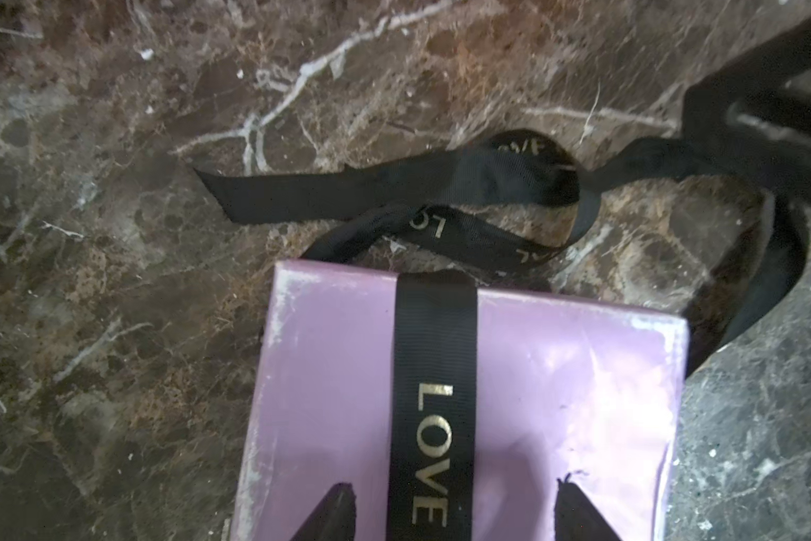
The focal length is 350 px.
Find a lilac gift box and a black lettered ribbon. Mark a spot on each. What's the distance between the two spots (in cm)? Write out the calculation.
Lilac gift box: at (544, 382), depth ≈ 10.8 cm
Black lettered ribbon: at (434, 370), depth ≈ 10.7 cm
Offset in the image plane ≈ 3.3 cm
Depth offset = 10.8 - 10.7 = 0.1 cm
Total distance = √(offset in the image plane² + depth offset²) = √(3.3² + 0.1²) = 3.3 cm
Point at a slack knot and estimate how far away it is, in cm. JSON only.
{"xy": [582, 179], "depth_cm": 18.5}
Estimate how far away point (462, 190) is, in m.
0.19
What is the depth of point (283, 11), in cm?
20.0
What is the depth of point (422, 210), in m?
0.19
